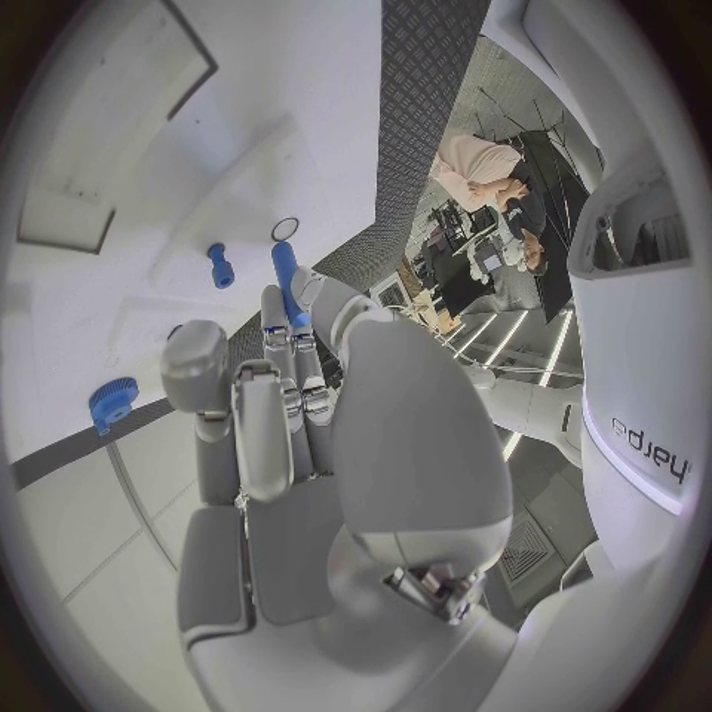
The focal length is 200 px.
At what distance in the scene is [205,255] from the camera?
3.96 inches

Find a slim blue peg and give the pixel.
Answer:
[285, 278]

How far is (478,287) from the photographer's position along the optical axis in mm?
2416

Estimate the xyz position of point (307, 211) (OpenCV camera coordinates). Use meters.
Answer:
(-0.032, -0.087, 0.134)

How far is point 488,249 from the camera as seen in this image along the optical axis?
6.146 feet

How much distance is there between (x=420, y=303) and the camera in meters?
2.339

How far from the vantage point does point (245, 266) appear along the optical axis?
0.140 m

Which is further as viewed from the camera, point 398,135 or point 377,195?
point 377,195

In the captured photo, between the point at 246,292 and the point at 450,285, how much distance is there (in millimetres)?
2794

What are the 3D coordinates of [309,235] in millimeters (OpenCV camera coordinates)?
(-36, -85, 163)

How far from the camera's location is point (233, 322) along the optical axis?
21.8 centimetres

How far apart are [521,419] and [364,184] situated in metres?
0.453

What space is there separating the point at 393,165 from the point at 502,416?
1.452 ft

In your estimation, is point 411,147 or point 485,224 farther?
point 485,224

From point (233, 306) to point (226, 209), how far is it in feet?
0.371

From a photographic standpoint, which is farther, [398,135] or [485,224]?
[485,224]

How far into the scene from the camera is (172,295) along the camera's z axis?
0.105 meters

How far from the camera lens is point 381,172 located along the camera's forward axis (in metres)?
0.147
